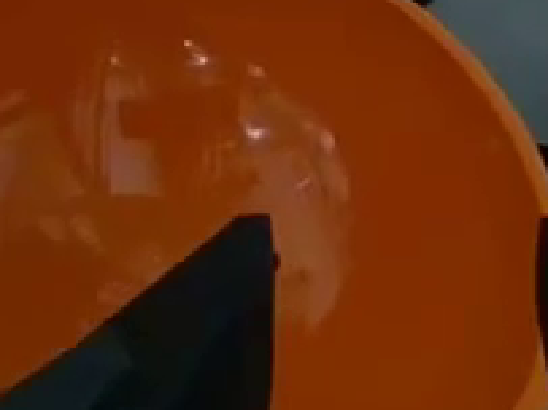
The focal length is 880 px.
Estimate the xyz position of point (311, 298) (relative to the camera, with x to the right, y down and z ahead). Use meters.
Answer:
(0.013, 0.031, 0.299)

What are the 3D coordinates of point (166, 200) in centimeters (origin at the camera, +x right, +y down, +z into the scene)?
(-3.8, -0.2, 31.7)

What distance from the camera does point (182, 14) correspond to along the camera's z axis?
0.316m

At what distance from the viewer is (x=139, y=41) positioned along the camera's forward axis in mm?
317

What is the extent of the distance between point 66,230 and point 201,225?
0.046 metres

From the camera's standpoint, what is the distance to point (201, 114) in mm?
321

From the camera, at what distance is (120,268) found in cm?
30.4

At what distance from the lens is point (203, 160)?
320 millimetres

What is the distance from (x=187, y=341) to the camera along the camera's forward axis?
73mm

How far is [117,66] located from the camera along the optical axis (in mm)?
318

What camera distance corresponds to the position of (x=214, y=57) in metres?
0.320

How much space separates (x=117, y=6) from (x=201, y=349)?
0.258m

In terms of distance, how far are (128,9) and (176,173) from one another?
0.062 meters

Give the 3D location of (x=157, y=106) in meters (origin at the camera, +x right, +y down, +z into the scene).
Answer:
(-0.042, -0.036, 0.320)

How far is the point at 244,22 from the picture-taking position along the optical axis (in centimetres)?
31.4

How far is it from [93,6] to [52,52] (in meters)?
0.021
